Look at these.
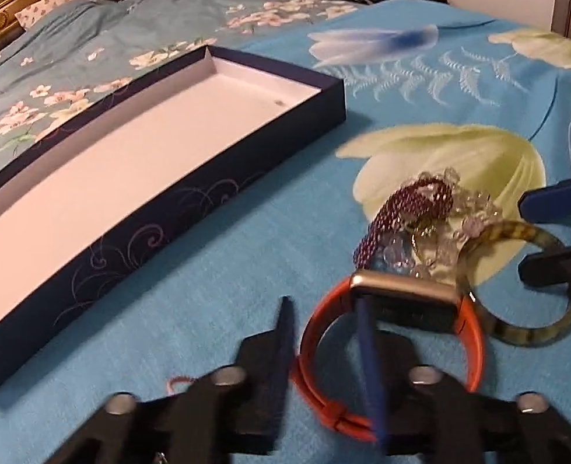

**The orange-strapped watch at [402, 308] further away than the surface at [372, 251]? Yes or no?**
No.

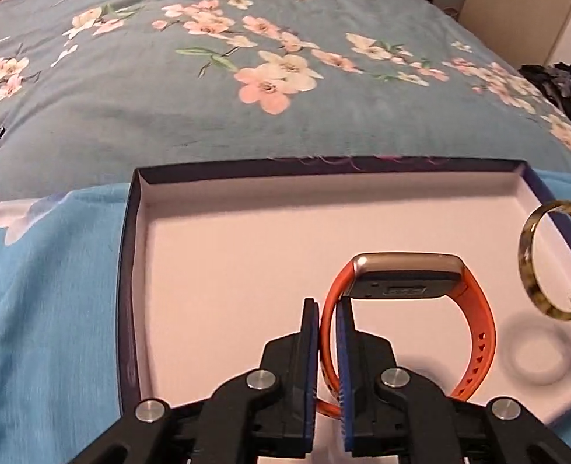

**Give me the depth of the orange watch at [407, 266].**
11.7cm.

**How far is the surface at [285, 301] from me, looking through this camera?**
18.5cm.

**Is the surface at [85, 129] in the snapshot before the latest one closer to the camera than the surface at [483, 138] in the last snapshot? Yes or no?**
Yes.

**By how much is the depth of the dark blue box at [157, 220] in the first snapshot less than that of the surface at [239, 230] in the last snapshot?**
3.5cm.

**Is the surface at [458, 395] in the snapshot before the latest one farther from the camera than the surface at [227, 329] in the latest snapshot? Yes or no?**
No.

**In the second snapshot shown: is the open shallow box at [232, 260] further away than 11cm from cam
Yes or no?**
Yes.

